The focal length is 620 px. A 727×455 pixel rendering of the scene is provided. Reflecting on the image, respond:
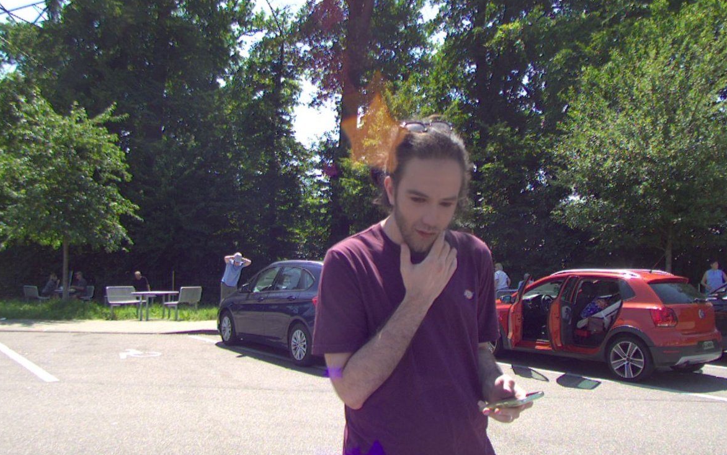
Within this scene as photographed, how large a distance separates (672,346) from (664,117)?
11.6 m

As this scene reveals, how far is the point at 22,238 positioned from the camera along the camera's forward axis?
1805 cm

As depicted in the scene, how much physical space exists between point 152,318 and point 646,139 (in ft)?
47.7

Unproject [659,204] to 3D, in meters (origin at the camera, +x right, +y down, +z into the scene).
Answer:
(8.45, -0.60, 18.32)

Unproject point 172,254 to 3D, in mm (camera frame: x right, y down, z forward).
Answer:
(-9495, 1302, 29922)

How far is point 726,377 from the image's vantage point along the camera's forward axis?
8.65 m

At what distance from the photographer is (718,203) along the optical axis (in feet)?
57.8

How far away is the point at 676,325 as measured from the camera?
8.17m

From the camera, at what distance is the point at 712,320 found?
8.57m

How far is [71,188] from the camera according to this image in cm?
1742

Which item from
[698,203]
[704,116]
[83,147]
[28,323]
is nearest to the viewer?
[28,323]

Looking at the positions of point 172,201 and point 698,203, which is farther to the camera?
point 172,201

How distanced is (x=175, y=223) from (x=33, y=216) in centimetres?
866

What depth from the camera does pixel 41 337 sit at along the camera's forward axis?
12088 millimetres

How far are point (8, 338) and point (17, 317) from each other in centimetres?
446

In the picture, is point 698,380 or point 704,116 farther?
point 704,116

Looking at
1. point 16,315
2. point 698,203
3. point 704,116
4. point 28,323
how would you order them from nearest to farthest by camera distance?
point 28,323 → point 16,315 → point 698,203 → point 704,116

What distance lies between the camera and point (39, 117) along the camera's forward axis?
17.9 m

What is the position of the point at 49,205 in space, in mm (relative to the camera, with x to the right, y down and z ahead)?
(-9874, -685, 18875)

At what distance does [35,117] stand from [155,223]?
8648 millimetres

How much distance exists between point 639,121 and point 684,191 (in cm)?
245

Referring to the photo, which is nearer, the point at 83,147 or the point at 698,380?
the point at 698,380

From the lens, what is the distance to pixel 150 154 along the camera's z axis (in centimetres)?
2768
